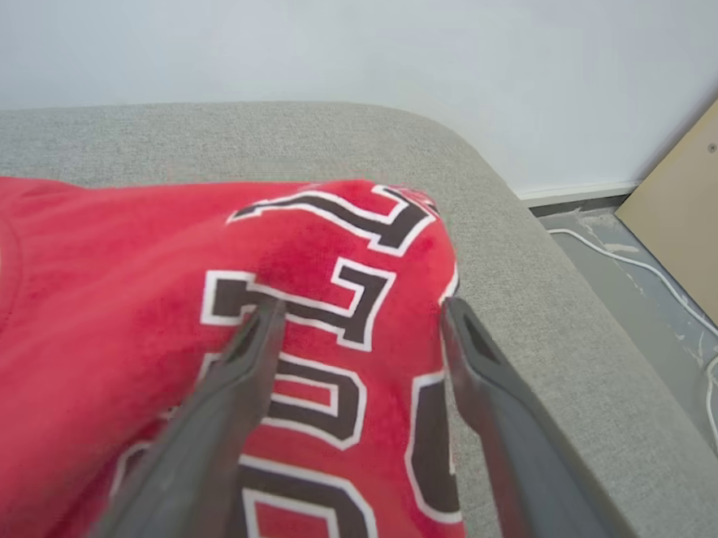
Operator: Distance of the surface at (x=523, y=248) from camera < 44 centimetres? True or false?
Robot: True
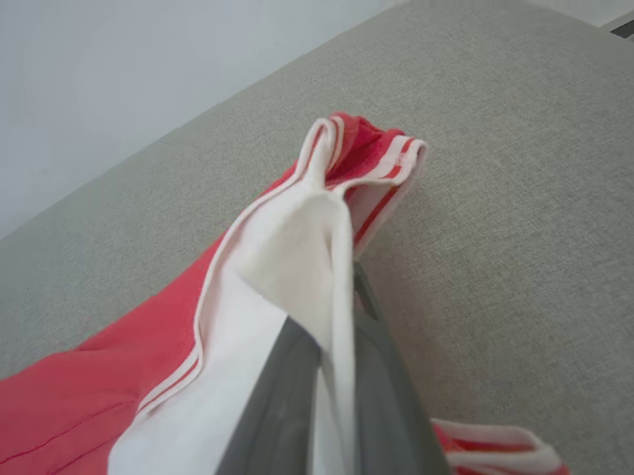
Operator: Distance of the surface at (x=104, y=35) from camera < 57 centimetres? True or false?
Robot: True
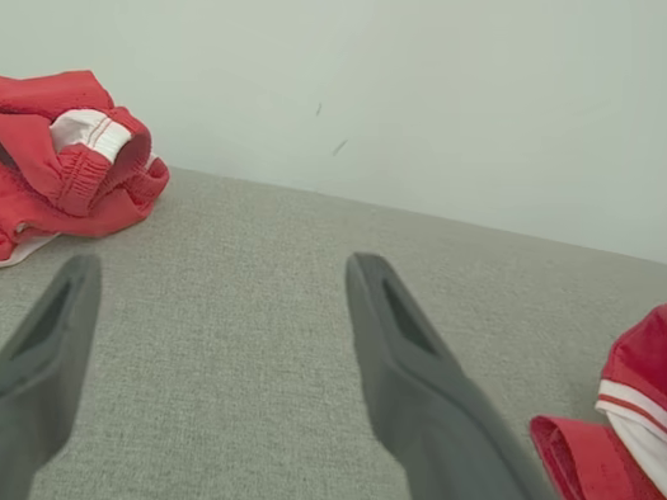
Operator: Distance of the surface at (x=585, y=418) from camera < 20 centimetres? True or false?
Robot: False
